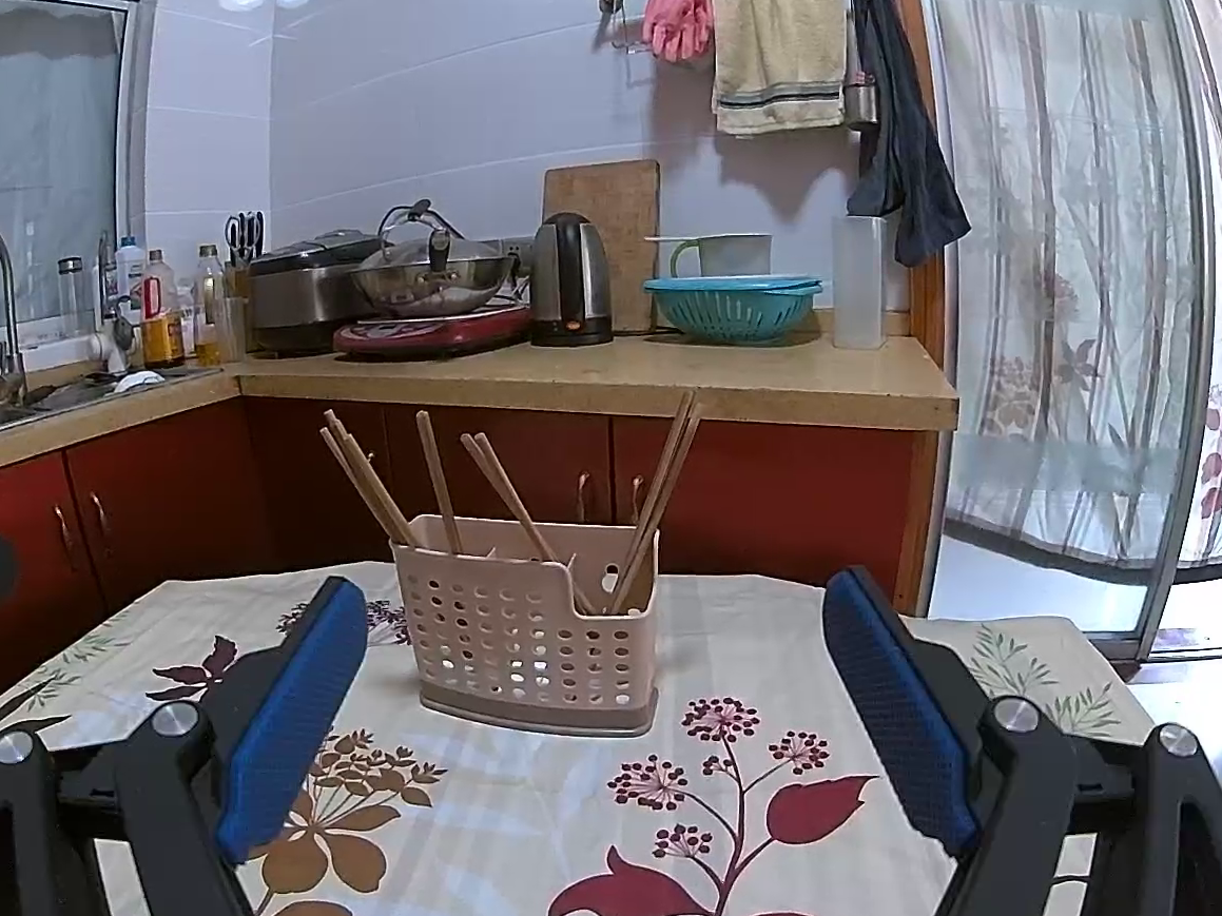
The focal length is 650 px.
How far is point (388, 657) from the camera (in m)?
0.529
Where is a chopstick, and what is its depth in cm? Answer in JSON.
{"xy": [682, 430], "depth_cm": 42.6}
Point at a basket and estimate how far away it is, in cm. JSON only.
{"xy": [501, 645], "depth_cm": 42.6}
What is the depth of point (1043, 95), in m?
1.049
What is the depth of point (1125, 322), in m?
1.060
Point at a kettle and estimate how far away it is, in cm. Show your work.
Position in the image: (571, 269)
Endpoints: (530, 279), (608, 277)
Size in pixels = √((608 - 530)² + (279 - 277)²) = 78 px
Real size ≈ 13.5 cm
Depth = focal length · real size / size in pixels = 650 · 13.5 / 78 = 112.5 cm
